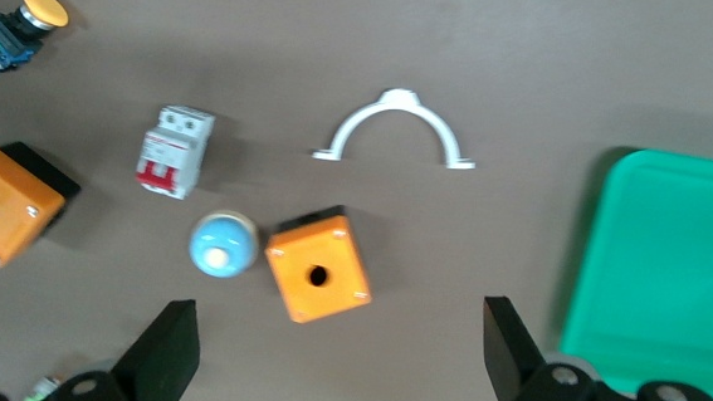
(1) Which direction, left or right, aligns the end effector with the orange box at 318,268?
Solution: Left.
(2) Tell me the along-axis distance from the gripper's tips to the orange box at 318,268.
Solution: 278 mm.
